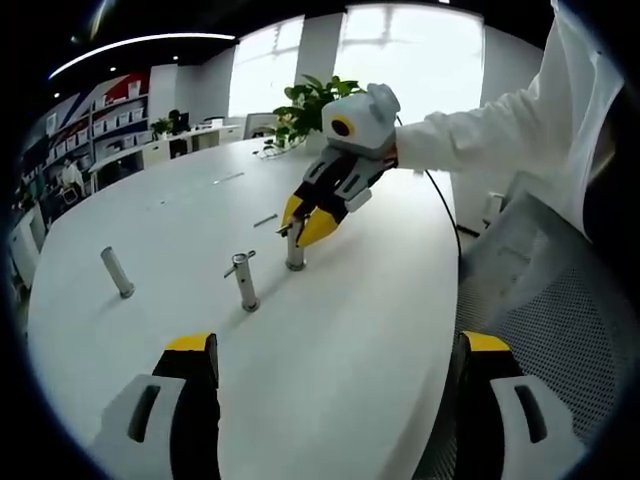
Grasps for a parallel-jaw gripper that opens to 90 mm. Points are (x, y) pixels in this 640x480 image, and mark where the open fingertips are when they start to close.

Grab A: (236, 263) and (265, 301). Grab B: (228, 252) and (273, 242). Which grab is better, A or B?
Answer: A

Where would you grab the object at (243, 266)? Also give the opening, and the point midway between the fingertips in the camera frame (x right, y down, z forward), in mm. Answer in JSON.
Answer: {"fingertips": [[214, 304], [272, 266]], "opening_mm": 71, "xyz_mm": [-82, 37, 180]}

